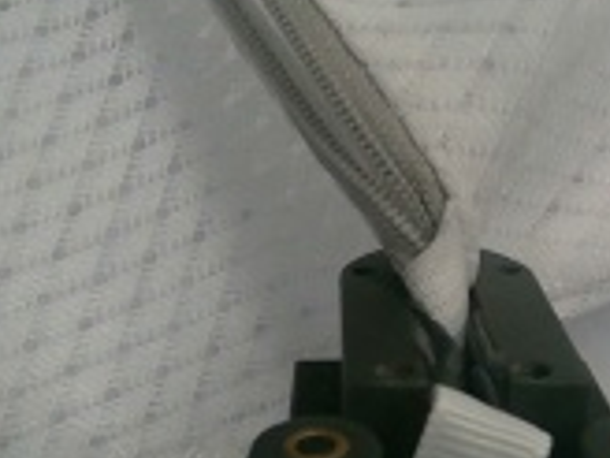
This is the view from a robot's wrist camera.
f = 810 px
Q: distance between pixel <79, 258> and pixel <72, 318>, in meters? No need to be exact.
0.01
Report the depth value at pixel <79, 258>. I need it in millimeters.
151
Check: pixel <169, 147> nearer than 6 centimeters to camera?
no
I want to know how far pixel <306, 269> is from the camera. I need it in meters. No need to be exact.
0.14
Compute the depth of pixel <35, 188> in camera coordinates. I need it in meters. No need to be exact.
0.16
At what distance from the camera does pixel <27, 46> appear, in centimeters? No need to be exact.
16
